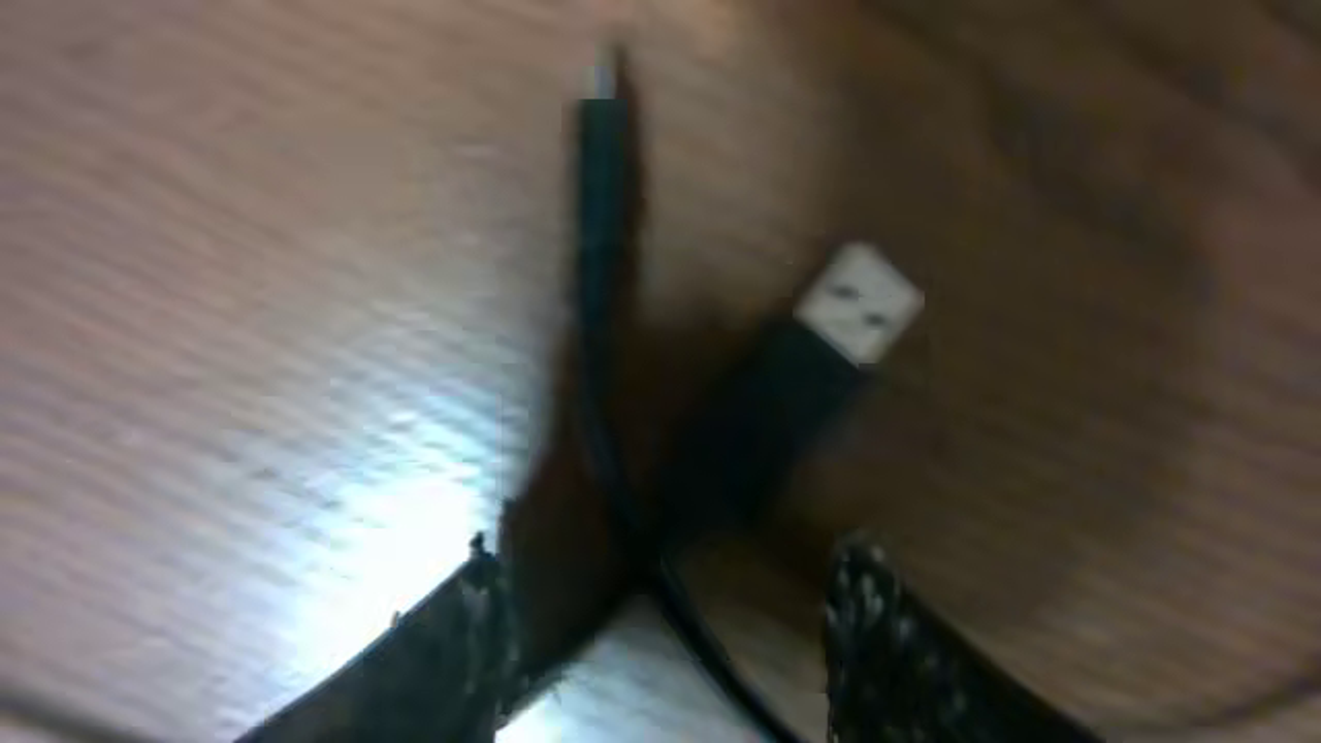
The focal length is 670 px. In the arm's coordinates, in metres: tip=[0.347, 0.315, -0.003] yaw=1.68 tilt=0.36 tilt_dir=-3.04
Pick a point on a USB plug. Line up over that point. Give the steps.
USB plug: pixel (857, 310)
Going straight down, the gripper lands at: (653, 598)
Gap right in the picture ≈ 0.029 m
Gap up in the picture ≈ 0.043 m
Picture right, in the arm's axes = (cos(yaw), sin(yaw)) = (cos(1.68), sin(1.68)) = (-0.109, 0.994)
Picture up, in the arm's axes = (-sin(yaw), cos(yaw)) = (-0.994, -0.109)
Move = gap right × picture right + gap up × picture up = 0.029 × (-0.109, 0.994) + 0.043 × (-0.994, -0.109) = (-0.046, 0.024) m
Goal = tip + move = (0.347, 0.315) + (-0.046, 0.024) = (0.301, 0.339) m
Distance to move = √((-0.046)² + 0.024²) = 0.052 m
Already lined up (within 0.02 m)? 0.052 ≥ 0.02, so no
